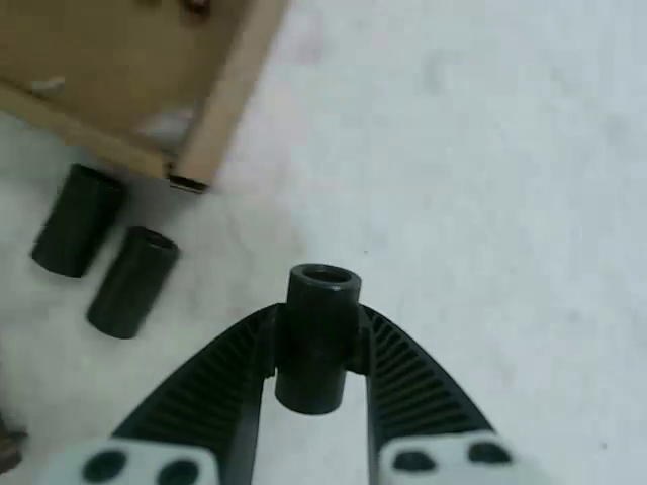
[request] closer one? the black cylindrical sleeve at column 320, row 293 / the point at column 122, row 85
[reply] The black cylindrical sleeve at column 320, row 293
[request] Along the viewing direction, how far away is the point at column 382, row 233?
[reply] 0.156 meters
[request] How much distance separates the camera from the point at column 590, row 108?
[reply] 0.151 meters
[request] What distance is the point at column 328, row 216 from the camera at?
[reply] 0.155 meters
